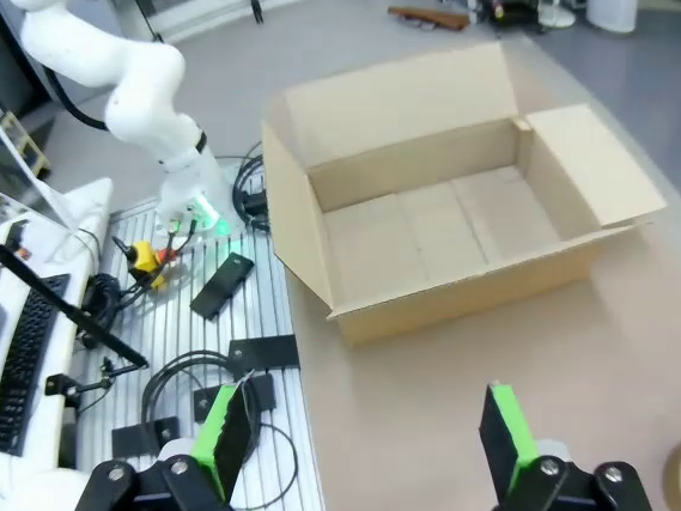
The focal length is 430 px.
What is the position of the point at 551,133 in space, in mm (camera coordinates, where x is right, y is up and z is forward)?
(314, 185, 581)

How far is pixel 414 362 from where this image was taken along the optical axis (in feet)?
1.762

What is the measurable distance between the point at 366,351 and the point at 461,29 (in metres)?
2.919

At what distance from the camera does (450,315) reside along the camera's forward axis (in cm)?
55.0

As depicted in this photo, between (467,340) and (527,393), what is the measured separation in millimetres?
105

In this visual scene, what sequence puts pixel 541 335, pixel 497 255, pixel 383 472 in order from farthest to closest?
pixel 497 255
pixel 541 335
pixel 383 472

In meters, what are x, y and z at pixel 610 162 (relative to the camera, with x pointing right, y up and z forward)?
(0.385, 0.137, 0.527)

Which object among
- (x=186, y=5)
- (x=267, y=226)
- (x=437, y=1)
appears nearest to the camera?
(x=267, y=226)

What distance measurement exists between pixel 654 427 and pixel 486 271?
30.3cm

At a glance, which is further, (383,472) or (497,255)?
(497,255)

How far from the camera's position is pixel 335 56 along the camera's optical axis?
2.793m

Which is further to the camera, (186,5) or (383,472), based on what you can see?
(186,5)

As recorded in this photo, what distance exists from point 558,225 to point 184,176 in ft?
2.355

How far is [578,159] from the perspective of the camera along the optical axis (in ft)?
1.778

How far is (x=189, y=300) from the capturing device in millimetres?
861

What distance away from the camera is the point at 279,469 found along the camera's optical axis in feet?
2.049

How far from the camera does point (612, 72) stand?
2215 millimetres

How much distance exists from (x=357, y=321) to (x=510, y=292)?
205mm

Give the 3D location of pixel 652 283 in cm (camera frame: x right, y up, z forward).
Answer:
(45.7, -3.6, 51.9)

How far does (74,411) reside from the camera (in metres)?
0.744

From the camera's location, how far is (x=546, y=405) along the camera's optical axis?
1.522 ft

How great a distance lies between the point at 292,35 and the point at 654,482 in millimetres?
3548

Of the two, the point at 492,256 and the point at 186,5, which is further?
the point at 186,5
